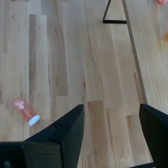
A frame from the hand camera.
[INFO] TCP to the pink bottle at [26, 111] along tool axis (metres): 0.192
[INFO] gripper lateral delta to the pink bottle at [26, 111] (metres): left by 0.173
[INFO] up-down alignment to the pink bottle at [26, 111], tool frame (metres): down by 0.116
